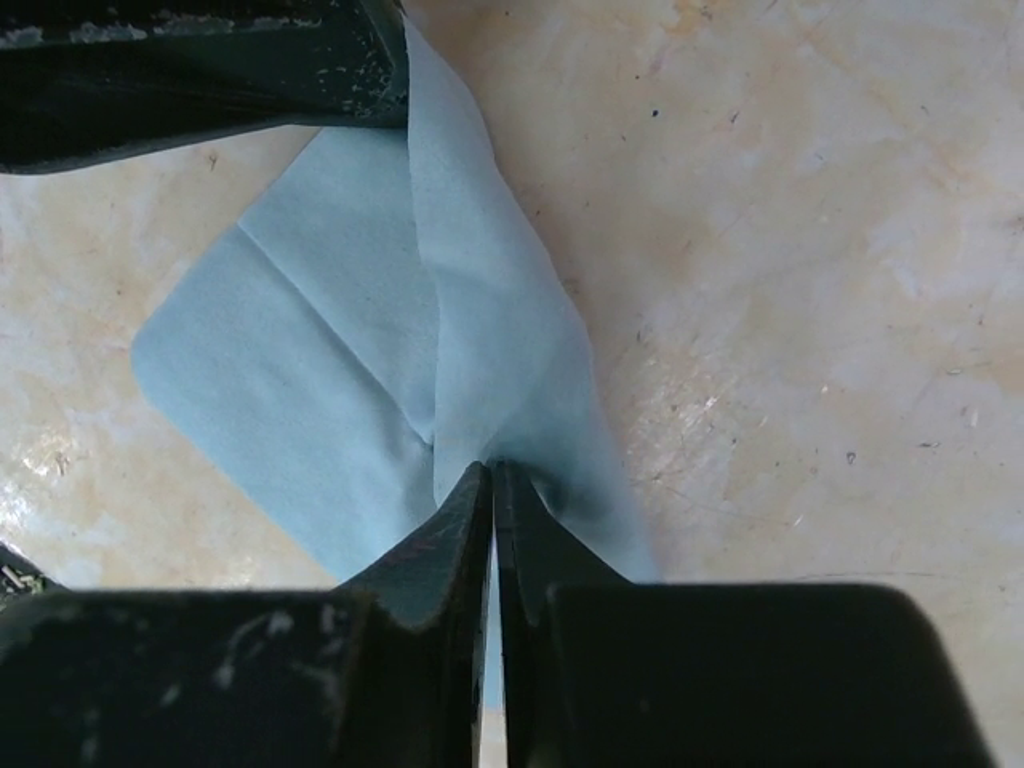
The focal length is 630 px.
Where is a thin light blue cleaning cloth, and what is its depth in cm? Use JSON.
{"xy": [378, 335], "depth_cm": 14.7}
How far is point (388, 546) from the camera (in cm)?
15.8
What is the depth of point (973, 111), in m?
0.129
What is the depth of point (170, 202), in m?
0.144
